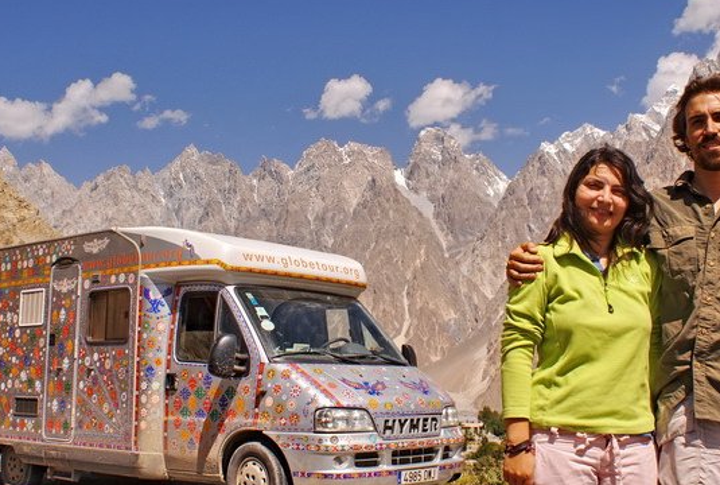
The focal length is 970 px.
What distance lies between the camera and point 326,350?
9415mm

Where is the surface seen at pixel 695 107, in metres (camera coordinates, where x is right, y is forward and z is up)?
(1.43, 4.06, 0.58)

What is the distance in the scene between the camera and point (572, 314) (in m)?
3.84

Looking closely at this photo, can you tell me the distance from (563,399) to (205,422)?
6.02 metres

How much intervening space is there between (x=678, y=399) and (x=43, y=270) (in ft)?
30.0

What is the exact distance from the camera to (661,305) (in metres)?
3.94

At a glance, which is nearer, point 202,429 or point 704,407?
point 704,407

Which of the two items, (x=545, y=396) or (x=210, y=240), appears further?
(x=210, y=240)

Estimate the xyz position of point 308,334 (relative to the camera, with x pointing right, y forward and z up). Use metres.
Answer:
(-0.50, 9.51, -0.90)

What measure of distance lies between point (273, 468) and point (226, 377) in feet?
3.30

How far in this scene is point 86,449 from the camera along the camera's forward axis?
10.4m

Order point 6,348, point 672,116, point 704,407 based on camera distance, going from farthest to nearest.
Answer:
point 6,348 > point 672,116 > point 704,407

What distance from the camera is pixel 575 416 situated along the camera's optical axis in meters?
3.81

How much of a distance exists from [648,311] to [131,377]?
7100 mm

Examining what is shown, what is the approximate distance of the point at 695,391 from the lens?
12.3ft

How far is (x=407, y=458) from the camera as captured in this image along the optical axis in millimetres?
8869

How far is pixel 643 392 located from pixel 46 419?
8.64m

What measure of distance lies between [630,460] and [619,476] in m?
0.08

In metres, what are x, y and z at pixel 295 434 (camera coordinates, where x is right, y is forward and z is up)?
(-0.57, 8.59, -1.69)

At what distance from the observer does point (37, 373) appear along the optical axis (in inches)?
443

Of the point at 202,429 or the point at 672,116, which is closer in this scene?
the point at 672,116

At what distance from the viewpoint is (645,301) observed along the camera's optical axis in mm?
3902

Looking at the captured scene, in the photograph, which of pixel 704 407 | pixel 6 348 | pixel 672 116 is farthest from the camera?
pixel 6 348
